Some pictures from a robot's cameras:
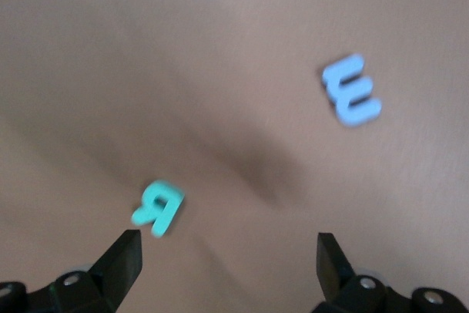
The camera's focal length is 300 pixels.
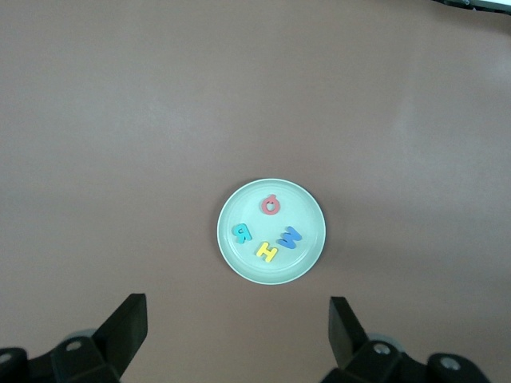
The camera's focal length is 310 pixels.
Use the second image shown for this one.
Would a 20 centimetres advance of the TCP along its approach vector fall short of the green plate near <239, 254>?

yes

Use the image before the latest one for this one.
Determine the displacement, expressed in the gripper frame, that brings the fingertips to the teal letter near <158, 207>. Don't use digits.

five centimetres to the left / one centimetre up / four centimetres forward

